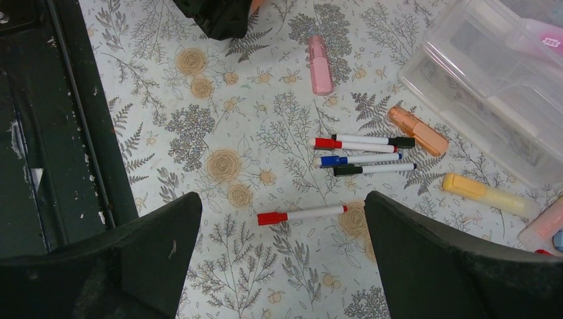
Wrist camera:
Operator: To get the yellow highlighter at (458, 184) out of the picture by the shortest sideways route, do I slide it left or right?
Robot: right
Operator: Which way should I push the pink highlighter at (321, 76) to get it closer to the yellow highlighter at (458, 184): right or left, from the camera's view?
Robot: right
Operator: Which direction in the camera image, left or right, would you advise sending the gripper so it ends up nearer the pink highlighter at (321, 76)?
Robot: right
